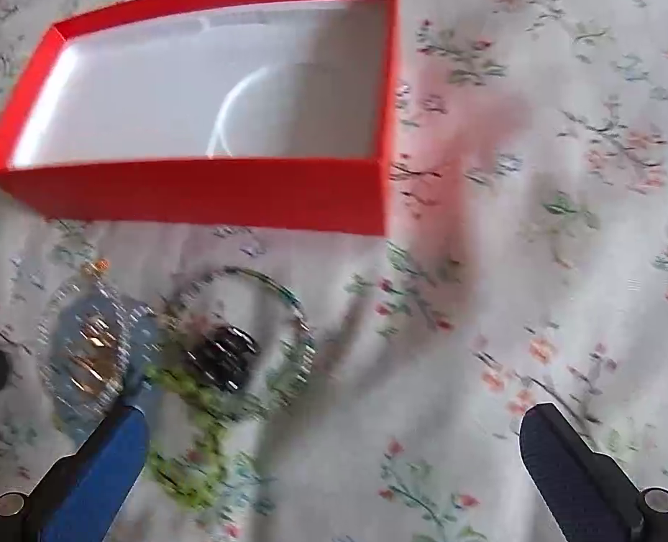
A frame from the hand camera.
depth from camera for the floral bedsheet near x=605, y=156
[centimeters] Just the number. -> 16.2
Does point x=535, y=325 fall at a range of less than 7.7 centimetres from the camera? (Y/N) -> N
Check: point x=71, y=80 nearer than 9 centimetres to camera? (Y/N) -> N
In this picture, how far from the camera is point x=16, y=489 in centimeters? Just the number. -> 16.0
